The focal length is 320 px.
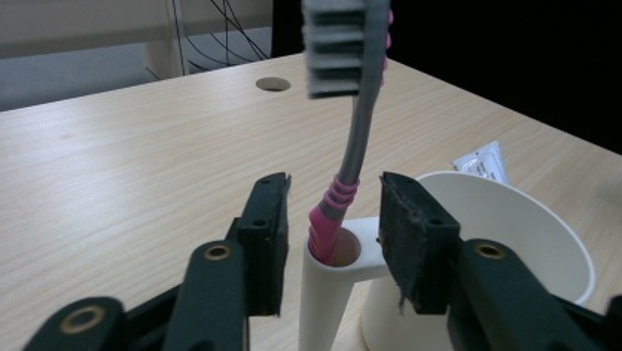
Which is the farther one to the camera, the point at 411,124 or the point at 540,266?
the point at 411,124

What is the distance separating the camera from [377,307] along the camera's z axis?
17.0 centimetres

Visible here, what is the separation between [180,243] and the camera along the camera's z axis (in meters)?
0.229

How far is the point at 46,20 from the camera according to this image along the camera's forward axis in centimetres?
112.0

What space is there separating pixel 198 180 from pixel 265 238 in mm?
229

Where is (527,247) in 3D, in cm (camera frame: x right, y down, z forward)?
(10.4, 3.5, 15.5)

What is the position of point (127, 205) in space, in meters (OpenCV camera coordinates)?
(-0.144, 0.024, 0.251)

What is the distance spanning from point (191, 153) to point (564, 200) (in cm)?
37.0

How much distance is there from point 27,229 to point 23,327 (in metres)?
0.078

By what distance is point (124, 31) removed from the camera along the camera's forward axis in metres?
1.289

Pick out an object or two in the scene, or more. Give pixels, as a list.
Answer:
- grey-and-pink plastic toothbrush [357, 140]

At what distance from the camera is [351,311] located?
0.203 m

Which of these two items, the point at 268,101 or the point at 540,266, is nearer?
the point at 540,266

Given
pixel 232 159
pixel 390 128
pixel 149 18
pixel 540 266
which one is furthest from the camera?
pixel 149 18

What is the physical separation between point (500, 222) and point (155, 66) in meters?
1.975

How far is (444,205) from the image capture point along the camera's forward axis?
17.2cm

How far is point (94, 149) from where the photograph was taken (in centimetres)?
30.0

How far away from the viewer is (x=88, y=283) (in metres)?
0.198
